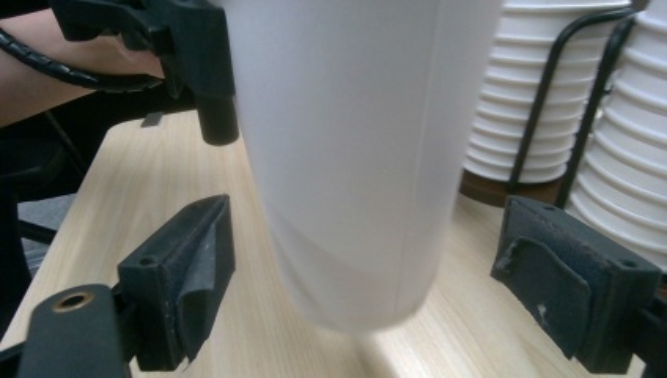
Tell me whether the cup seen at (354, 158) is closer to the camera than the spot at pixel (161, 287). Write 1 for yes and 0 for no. 0
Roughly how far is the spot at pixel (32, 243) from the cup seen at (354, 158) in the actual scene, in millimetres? 1498 millimetres
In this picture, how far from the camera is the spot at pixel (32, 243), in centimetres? 115.6 centimetres
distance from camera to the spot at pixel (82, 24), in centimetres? 11.3 centimetres
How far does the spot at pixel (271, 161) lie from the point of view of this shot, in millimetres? 96 millimetres
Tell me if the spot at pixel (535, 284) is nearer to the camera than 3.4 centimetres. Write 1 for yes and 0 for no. 0
